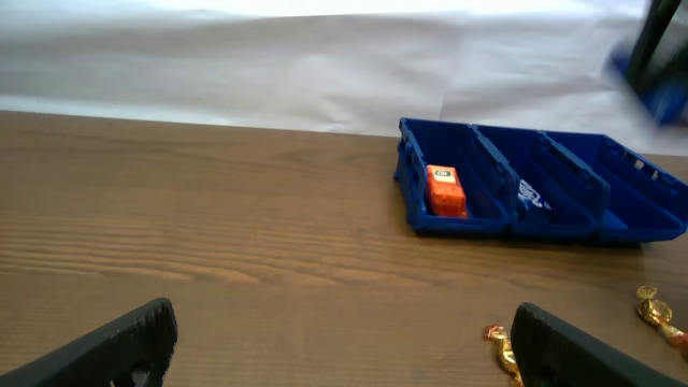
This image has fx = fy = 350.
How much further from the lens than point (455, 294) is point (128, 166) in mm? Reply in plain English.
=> It's 144 mm farther away.
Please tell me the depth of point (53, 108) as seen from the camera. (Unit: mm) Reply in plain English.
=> Close to 599 mm.
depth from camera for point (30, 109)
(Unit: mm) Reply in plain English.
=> I'd estimate 597 mm.
